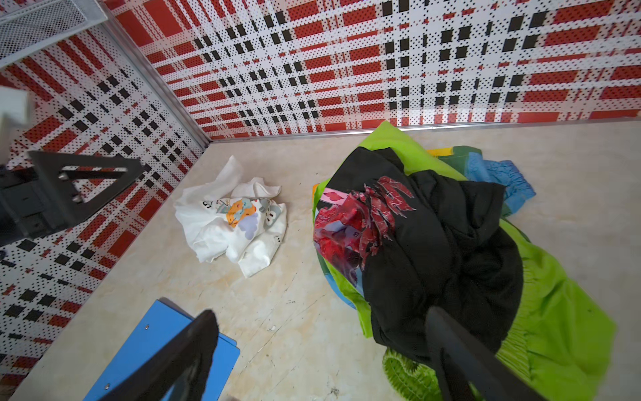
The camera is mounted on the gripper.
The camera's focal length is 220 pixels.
The off-center distance of the lime-green fabric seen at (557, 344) from the gripper centerline is 25 centimeters right.
I need to move sideways to line up with the black garment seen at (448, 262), and the move is 12 centimeters right.
To be in line with the cloth seen at (237, 226), the fingertips should slide 16 centimeters left.
Counting only the direction the gripper points, the cloth seen at (237, 226) is ahead of the jaw tips by 29 centimeters.
To line up on the lime-green fabric, the camera view shows the gripper should go down.
